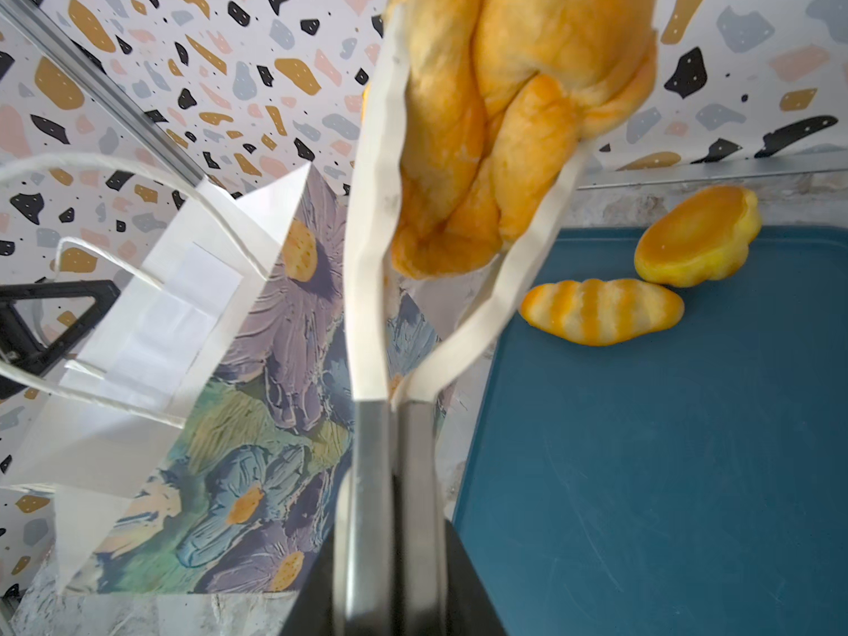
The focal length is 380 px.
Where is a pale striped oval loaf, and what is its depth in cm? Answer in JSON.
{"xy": [601, 311], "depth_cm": 32.4}
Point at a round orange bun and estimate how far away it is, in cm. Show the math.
Position in the image: (694, 235)
Edges: (688, 198), (707, 280)
Apparent span = sqrt((707 - 688)^2 + (280 - 198)^2) = 84 px
Actual span ≈ 7.1 cm
Distance = focal length * actual span / apparent span = 380 * 7.1 / 84 = 32.1 cm
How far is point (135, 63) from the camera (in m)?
0.571
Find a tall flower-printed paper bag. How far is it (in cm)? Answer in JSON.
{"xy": [270, 351], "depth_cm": 18.0}
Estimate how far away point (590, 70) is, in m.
0.082
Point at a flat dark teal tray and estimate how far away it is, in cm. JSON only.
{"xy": [677, 486], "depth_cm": 27.8}
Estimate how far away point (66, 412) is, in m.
0.228
